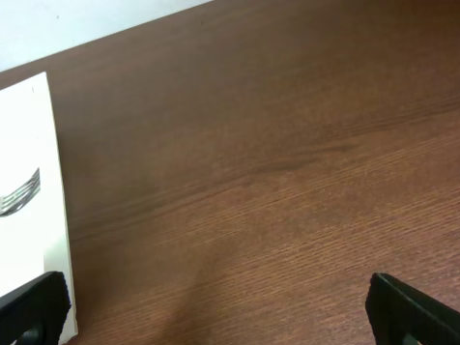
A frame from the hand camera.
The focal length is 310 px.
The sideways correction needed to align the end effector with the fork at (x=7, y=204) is 21.0 cm left.
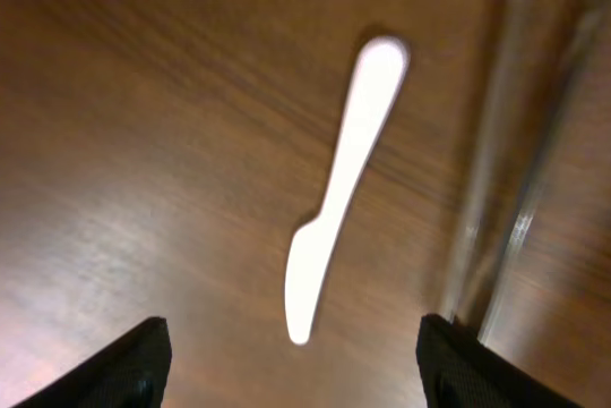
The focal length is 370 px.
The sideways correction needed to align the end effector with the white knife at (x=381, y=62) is 4.2 cm right.
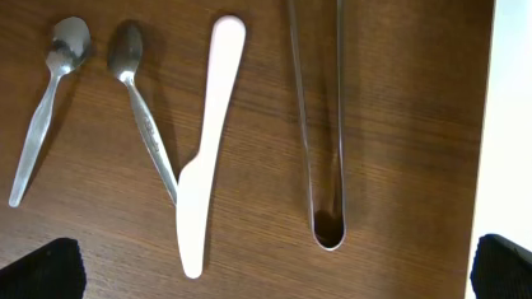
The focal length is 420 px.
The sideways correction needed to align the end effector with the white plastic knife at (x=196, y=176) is 5.6 cm left.
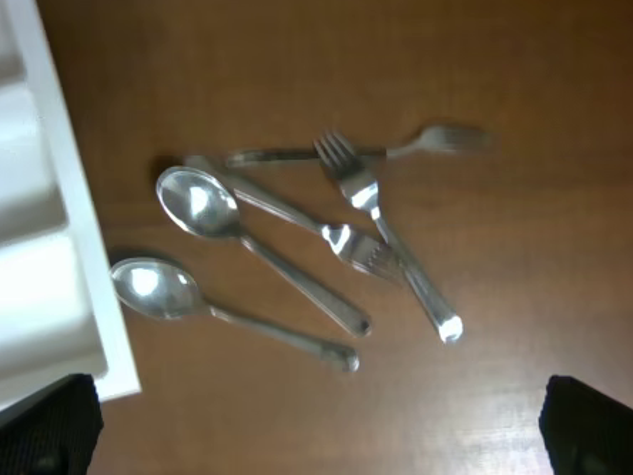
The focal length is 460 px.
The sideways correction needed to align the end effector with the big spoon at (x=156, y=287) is 12.1 cm left.
